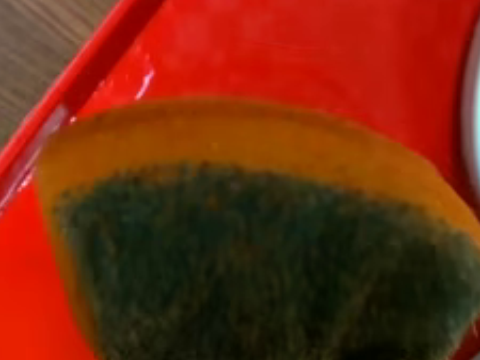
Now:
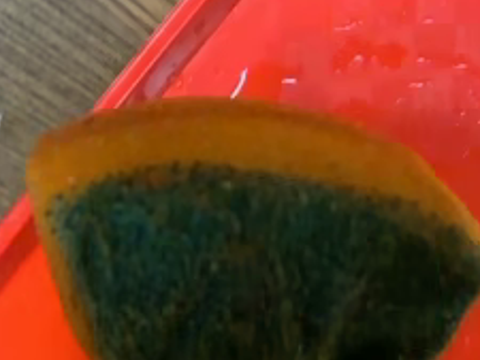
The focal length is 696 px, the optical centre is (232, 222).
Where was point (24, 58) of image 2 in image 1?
out of view
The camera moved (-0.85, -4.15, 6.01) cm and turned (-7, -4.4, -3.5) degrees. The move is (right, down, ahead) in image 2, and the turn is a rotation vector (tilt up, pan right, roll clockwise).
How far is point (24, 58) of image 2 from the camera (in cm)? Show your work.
Match in image 1: out of view, so can't triangulate
Estimated depth ≈ 15.4 cm
